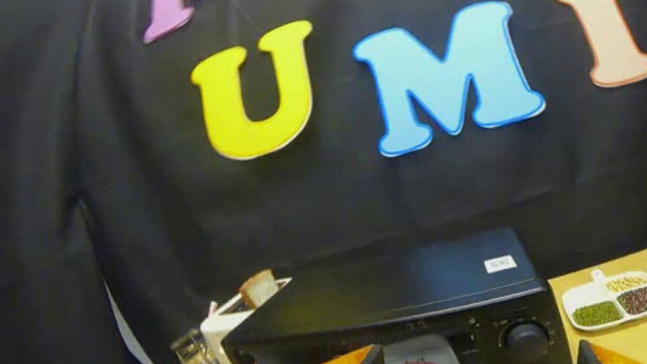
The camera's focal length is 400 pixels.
The range from the camera to the toaster oven at (427, 326) is 30.6 centimetres.
Of the surface at (184, 56) and the sectioned plate at (617, 302), the one nearer the lens is the sectioned plate at (617, 302).
For the surface at (642, 163) versus the surface at (283, 299), the deeper object is the surface at (642, 163).
Between the surface at (184, 193) and the surface at (500, 37), the one more in the foreground is the surface at (500, 37).
